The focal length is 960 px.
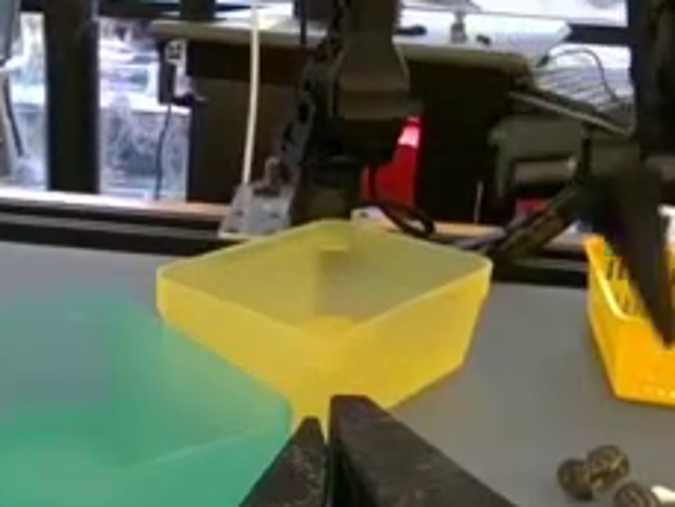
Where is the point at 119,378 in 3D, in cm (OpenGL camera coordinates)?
(-11.3, -6.4, -47.7)

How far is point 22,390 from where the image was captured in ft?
1.569

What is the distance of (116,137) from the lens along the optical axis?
10.032 ft

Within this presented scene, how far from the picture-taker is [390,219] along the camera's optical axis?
2.616ft

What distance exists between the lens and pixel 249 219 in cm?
79.6

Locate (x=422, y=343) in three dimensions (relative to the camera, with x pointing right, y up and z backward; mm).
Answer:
(45, -50, -539)

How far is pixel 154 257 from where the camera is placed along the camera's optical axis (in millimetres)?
741

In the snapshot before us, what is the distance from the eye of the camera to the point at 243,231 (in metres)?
0.769

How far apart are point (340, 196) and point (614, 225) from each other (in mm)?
339

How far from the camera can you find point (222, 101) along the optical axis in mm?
1185

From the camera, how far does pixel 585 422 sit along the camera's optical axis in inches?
21.30

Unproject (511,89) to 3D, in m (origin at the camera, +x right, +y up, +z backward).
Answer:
(0.176, 0.171, -1.038)

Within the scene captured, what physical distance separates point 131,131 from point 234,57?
6.529ft

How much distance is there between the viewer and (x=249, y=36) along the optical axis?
1.139 meters
